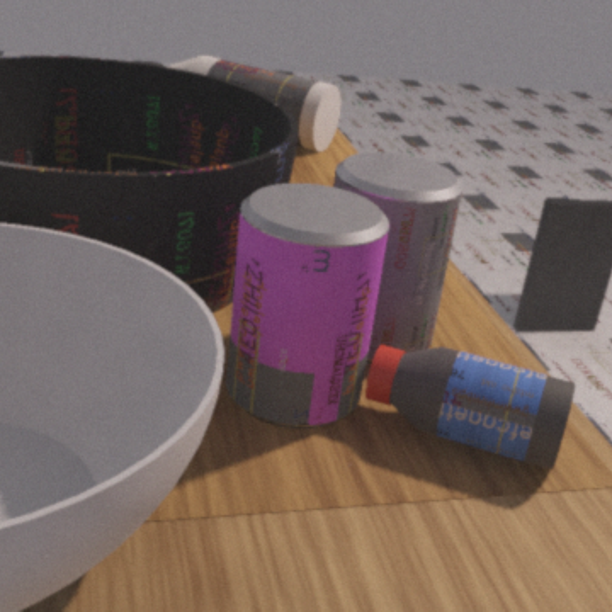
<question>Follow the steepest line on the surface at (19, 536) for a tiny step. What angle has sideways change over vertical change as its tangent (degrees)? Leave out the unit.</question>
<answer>5</answer>
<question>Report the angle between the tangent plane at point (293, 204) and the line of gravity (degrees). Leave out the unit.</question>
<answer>90</answer>
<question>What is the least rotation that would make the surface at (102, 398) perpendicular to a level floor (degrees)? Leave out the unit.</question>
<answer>40</answer>
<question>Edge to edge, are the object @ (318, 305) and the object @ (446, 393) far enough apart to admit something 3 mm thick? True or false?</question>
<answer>true</answer>
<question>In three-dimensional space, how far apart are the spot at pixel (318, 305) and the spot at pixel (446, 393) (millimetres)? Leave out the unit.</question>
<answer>80</answer>
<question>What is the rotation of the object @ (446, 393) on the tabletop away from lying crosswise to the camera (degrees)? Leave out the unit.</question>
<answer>21</answer>
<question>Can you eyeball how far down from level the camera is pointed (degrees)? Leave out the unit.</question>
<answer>27</answer>
